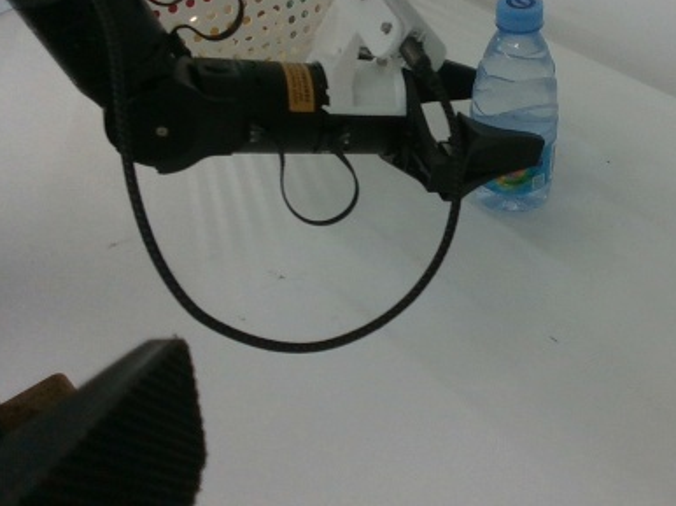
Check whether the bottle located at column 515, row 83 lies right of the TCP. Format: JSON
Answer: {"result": true}
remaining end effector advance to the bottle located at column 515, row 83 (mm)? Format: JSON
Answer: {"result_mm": 433}
